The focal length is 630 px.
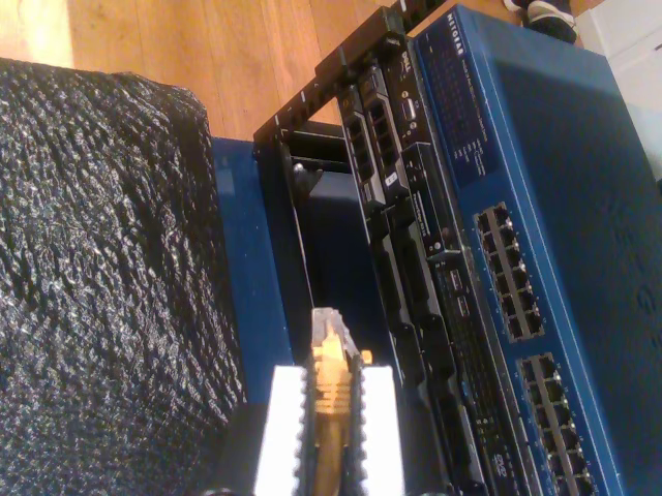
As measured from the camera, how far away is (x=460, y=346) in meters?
0.423

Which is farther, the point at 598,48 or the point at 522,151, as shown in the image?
the point at 598,48

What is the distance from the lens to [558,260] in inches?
16.00

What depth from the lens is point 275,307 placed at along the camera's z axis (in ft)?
1.913

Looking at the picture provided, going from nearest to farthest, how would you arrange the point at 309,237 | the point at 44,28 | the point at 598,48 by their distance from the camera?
the point at 309,237
the point at 44,28
the point at 598,48

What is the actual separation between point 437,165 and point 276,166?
0.706 ft

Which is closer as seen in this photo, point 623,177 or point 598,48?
point 623,177

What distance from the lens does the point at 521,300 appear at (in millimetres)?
399

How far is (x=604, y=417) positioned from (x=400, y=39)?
0.289 m

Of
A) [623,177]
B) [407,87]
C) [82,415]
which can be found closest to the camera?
[82,415]

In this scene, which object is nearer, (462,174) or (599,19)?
(462,174)

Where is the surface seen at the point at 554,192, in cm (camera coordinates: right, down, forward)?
(14.7, -3.6, 43.1)

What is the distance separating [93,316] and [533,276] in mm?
293

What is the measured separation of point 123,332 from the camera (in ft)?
1.457

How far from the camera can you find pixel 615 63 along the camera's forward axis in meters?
2.850

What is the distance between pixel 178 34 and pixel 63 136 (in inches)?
51.14

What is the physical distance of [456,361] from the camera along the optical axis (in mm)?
425

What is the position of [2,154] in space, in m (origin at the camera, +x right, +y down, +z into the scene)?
(-0.223, -0.061, 0.422)

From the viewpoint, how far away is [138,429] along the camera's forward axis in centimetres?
43.5

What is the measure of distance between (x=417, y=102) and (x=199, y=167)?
0.189 m

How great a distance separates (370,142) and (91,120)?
0.208 meters

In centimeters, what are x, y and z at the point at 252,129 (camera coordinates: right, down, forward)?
(-22.9, -31.1, 169.3)

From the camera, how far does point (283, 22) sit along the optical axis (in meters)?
1.898
